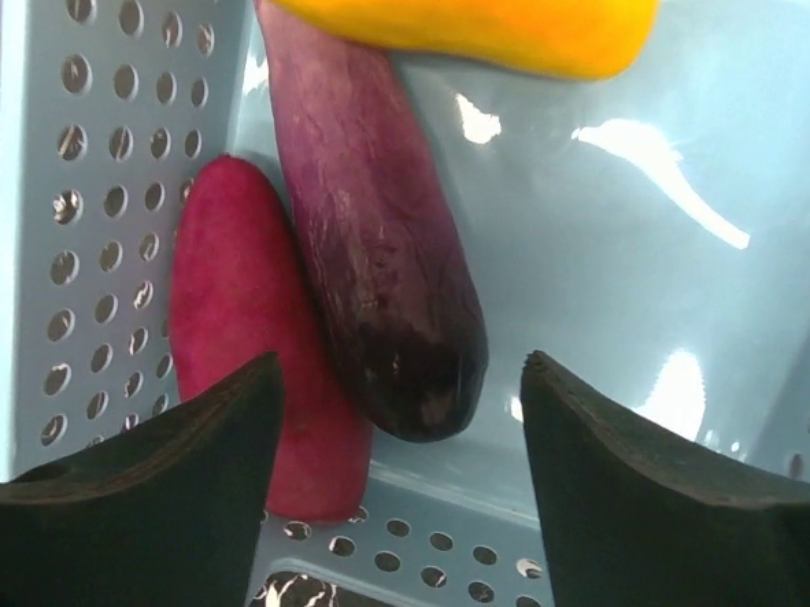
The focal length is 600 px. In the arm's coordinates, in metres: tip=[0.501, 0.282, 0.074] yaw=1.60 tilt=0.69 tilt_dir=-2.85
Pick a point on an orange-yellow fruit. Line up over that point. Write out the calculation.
Orange-yellow fruit: at (542, 11)
Where the gripper would land: (406, 350)
Offset right in the picture ≈ 0.031 m
Offset up in the picture ≈ 0.080 m
Picture right, in the arm's axes = (cos(yaw), sin(yaw)) = (cos(1.60), sin(1.60)) = (-0.029, 1.000)
Picture up, in the arm's axes = (-sin(yaw), cos(yaw)) = (-1.000, -0.029)
Move = offset right × picture right + offset up × picture up = 0.031 × (-0.029, 1.000) + 0.080 × (-1.000, -0.029) = (-0.081, 0.029) m
New position = tip + move = (0.501, 0.282) + (-0.081, 0.029) = (0.420, 0.311) m
Distance to move = √((-0.081)² + 0.029²) = 0.086 m
Lined up already (within 0.02 m)? 0.086 ≥ 0.02, so no
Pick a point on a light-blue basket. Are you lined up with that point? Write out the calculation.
Light-blue basket: at (720, 206)
Where the gripper would land: (406, 350)
Offset right in the picture ≈ 0.084 m
Offset up in the picture ≈ 0.036 m
Picture right, in the arm's axes = (cos(yaw), sin(yaw)) = (cos(1.60), sin(1.60)) = (-0.029, 1.000)
Picture up, in the arm's axes = (-sin(yaw), cos(yaw)) = (-1.000, -0.029)
Move = offset right × picture right + offset up × picture up = 0.084 × (-0.029, 1.000) + 0.036 × (-1.000, -0.029) = (-0.038, 0.083) m
New position = tip + move = (0.501, 0.282) + (-0.038, 0.083) = (0.463, 0.365) m
Distance to move = √((-0.038)² + 0.083²) = 0.091 m
Lined up (within 0.02 m)? 0.091 ≥ 0.02, so no
